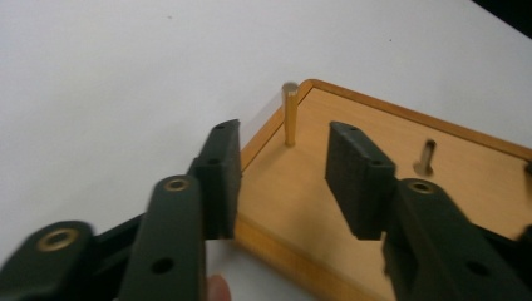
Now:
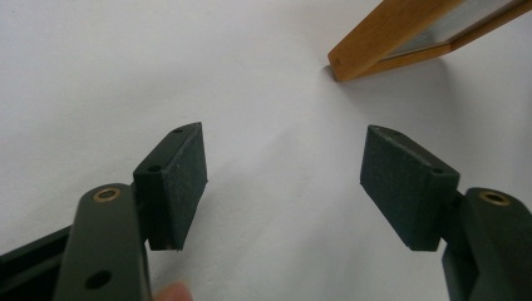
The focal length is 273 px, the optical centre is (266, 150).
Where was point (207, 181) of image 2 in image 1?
moved
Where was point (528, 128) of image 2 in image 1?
out of view
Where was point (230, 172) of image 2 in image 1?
out of view
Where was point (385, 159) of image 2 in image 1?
on the gripper
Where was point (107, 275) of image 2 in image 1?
on the gripper
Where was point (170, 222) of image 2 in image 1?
on the gripper
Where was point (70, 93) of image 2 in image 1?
out of view
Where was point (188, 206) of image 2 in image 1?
on the gripper
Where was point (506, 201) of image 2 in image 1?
on the gripper
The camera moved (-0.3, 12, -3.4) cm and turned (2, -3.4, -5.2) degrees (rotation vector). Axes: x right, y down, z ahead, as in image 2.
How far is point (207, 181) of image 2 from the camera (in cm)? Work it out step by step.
In image 1: it moved, so can't triangulate
Estimated depth ≈ 12.1 cm
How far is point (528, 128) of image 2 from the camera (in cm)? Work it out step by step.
In image 1: out of view, so can't triangulate
Estimated depth ≈ 20.8 cm
